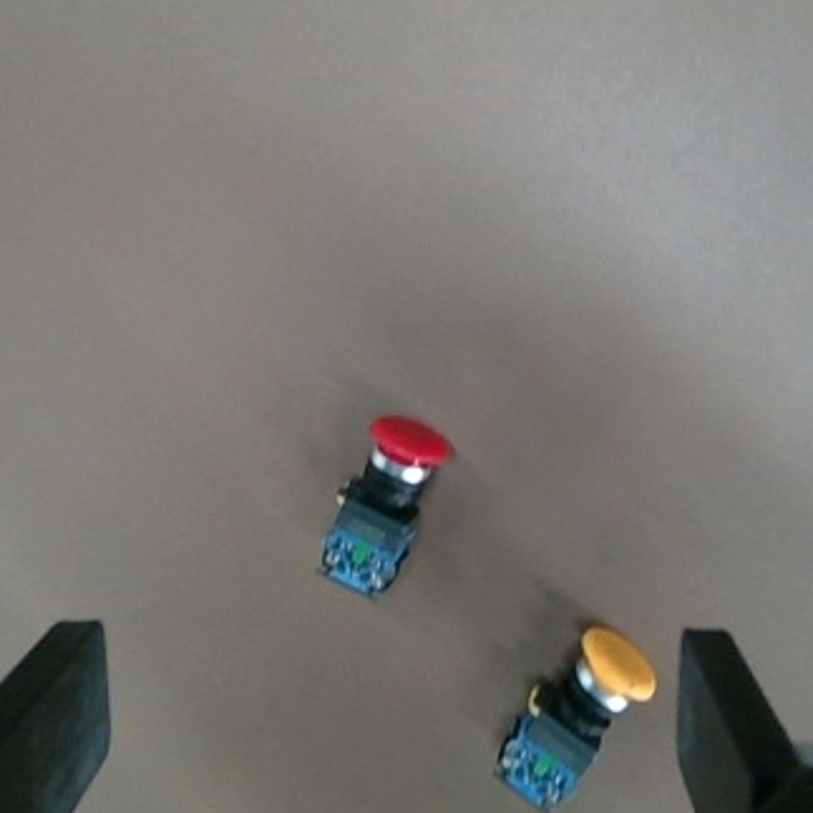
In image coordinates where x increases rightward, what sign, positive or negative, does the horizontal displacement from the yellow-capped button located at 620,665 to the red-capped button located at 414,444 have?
negative

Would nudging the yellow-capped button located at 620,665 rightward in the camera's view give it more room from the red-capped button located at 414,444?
yes

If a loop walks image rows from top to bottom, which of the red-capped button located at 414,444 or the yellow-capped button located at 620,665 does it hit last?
the yellow-capped button

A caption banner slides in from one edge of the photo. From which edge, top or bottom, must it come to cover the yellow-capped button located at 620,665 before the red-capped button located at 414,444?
bottom

